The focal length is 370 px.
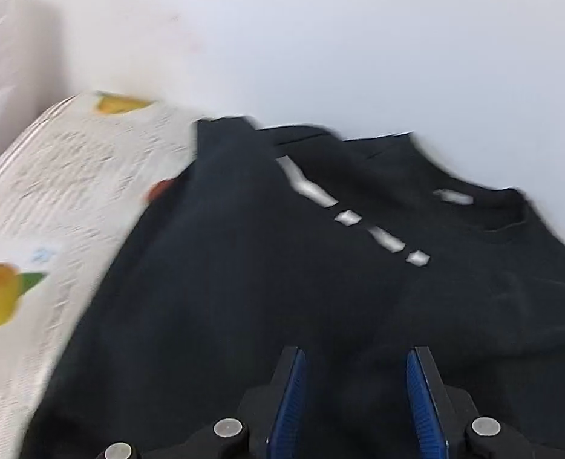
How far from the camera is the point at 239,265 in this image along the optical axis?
0.689 feet

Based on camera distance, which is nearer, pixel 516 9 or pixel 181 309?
pixel 181 309

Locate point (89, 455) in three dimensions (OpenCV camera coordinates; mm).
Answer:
(-97, 100, 134)

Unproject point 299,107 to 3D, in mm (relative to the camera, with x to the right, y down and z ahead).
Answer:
(13, -117, 347)

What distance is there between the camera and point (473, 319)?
25.8 centimetres

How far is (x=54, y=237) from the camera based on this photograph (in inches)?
8.49

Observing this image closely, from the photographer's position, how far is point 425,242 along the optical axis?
0.305 meters

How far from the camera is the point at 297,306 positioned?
0.210 m

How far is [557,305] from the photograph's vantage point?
0.997 ft

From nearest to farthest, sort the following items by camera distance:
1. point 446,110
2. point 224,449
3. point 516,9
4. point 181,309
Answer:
1. point 224,449
2. point 181,309
3. point 516,9
4. point 446,110

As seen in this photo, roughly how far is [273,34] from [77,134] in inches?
7.53

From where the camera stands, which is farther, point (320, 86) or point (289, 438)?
point (320, 86)

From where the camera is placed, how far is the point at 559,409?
0.711ft

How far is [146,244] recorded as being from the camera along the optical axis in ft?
0.716

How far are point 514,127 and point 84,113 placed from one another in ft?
1.402

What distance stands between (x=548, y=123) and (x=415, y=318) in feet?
0.876

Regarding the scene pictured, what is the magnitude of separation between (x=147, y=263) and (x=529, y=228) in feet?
1.256

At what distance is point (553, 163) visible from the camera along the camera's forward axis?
0.340 m

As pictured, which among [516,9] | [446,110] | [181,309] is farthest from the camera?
[446,110]

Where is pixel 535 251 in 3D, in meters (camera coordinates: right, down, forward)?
(0.281, 0.021, 0.350)

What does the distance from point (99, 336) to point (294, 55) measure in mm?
273

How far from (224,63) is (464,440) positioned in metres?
0.342

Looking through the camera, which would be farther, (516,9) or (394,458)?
(516,9)
